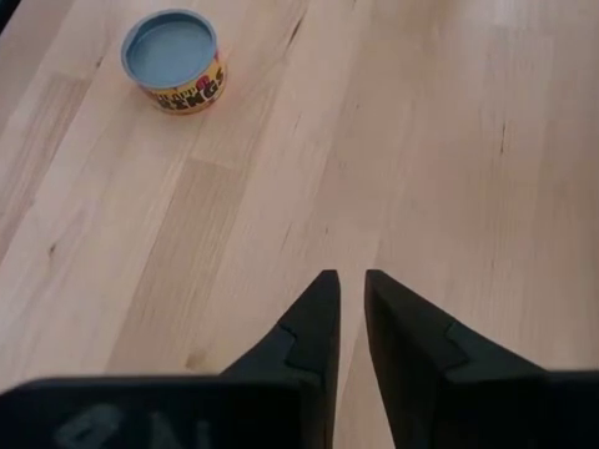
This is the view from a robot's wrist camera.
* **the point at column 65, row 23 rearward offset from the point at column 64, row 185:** 4 cm
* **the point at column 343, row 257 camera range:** 25 cm
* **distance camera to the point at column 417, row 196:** 26 cm
